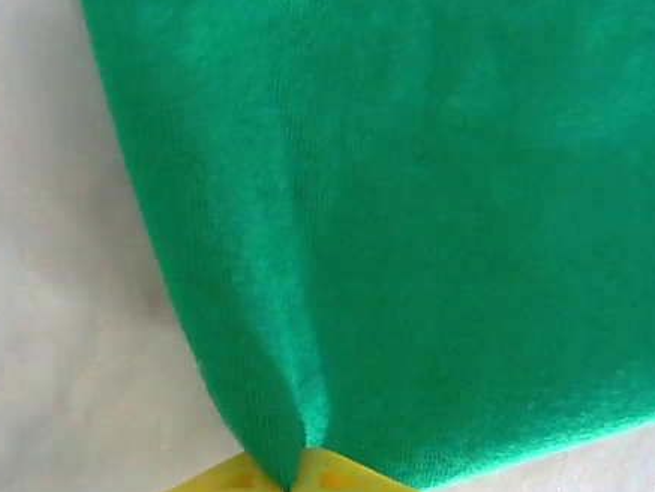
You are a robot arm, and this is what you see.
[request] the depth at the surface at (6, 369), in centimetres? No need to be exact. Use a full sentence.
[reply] The distance between the lens and the surface at (6, 369) is 9 centimetres.
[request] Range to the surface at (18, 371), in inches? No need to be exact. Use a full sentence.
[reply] The distance from the camera to the surface at (18, 371) is 3 inches.
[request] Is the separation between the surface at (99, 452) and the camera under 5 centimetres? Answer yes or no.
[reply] No
